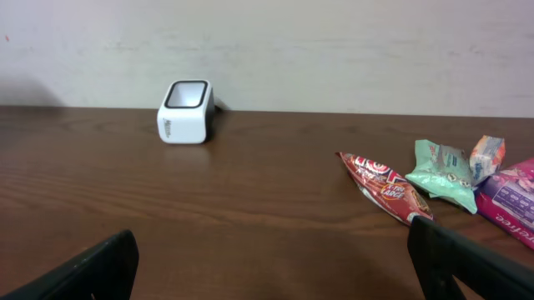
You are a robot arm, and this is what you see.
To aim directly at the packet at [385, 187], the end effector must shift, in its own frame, down.
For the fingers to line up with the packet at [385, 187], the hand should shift 151 millimetres right.
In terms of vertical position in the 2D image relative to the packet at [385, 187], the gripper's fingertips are further down.
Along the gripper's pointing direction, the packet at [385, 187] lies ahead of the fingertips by 220 millimetres.
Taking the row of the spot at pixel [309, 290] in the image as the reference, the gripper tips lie above it.
